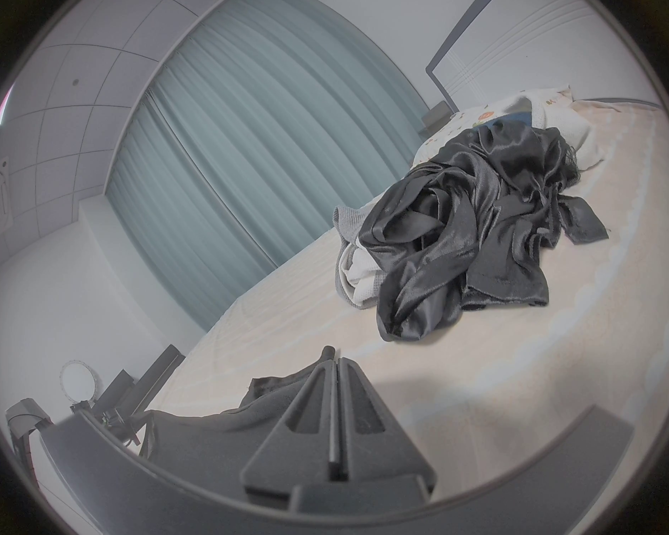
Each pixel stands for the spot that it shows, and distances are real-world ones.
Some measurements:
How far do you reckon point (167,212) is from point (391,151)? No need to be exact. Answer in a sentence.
It's about 85 inches.
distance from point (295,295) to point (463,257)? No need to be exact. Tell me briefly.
16 inches
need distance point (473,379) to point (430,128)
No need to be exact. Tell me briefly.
approx 58 inches
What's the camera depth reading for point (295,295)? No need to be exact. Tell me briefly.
Roughly 18 inches from the viewpoint.
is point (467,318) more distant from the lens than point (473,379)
yes
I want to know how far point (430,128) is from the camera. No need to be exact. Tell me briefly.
About 39 inches from the camera.
